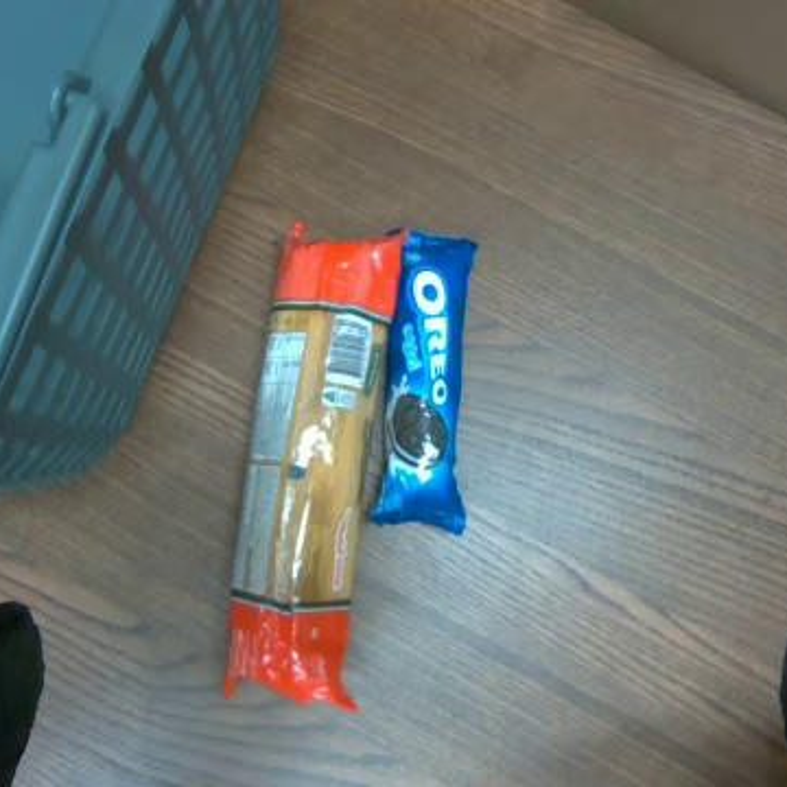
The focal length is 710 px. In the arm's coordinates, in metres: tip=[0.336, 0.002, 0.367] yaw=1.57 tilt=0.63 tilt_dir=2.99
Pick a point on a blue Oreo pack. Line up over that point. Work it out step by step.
Blue Oreo pack: at (423, 412)
Spot straight below the gripper: (338, 545)
Gap right in the picture ≈ 0.050 m
Gap up in the picture ≈ 0.081 m
Picture right, in the arm's axes = (cos(yaw), sin(yaw)) = (cos(1.57), sin(1.57)) = (0.001, 1.000)
Picture up, in the arm's axes = (-sin(yaw), cos(yaw)) = (-1.000, 0.001)
Move = gap right × picture right + gap up × picture up = 0.050 × (0.001, 1.000) + 0.081 × (-1.000, 0.001) = (-0.081, 0.050) m
New position = tip + move = (0.336, 0.002) + (-0.081, 0.050) = (0.255, 0.052) m
Length of the move = √((-0.081)² + 0.050²) = 0.095 m
Lined up already (within 0.02 m)? 0.095 ≥ 0.02, so no
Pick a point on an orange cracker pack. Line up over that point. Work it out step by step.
Orange cracker pack: at (302, 492)
Spot straight below the gripper: (338, 545)
Gap right in the picture ≈ -0.022 m
Gap up in the picture ≈ 0.030 m
Picture right, in the arm's axes = (cos(yaw), sin(yaw)) = (cos(1.57), sin(1.57)) = (0.001, 1.000)
Picture up, in the arm's axes = (-sin(yaw), cos(yaw)) = (-1.000, 0.001)
Move = gap right × picture right + gap up × picture up = -0.022 × (0.001, 1.000) + 0.030 × (-1.000, 0.001) = (-0.030, -0.022) m
New position = tip + move = (0.336, 0.002) + (-0.030, -0.022) = (0.306, -0.020) m
Length of the move = √((-0.030)² + (-0.022)²) = 0.037 m
Lined up already (within 0.02 m)? 0.037 ≥ 0.02, so no
